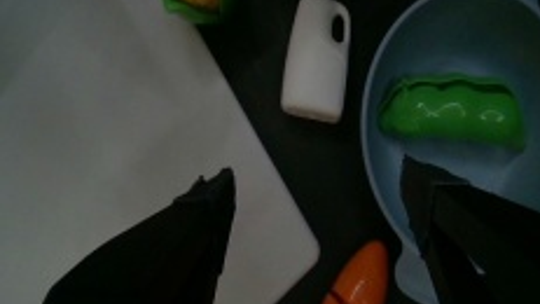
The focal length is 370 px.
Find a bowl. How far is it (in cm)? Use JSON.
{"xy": [492, 22], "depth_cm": 23.4}
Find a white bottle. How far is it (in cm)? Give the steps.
Position in the image: (314, 78)
Opposite edges: (288, 47), (348, 56)
Size in pixels = sqrt((348 - 288)**2 + (56 - 47)**2) = 61 px
Real size ~ 4.1 cm
Distance = focal length * real size / size in pixels = 370 * 4.1 / 61 = 24.9 cm
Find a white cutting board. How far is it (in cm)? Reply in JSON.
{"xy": [113, 106], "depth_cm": 28.5}
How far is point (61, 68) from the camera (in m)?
0.292
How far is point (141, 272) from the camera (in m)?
0.079
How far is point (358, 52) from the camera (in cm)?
27.1
